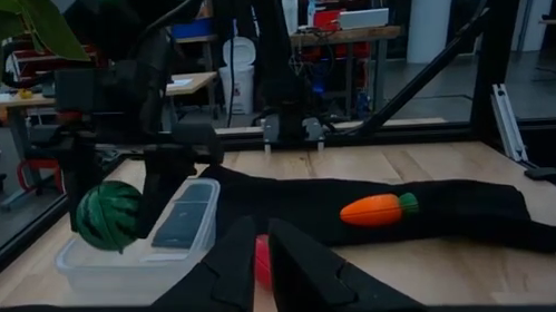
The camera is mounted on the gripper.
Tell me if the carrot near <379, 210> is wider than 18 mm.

Yes.

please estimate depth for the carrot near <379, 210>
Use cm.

About 44 cm.

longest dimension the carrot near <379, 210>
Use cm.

About 10 cm.

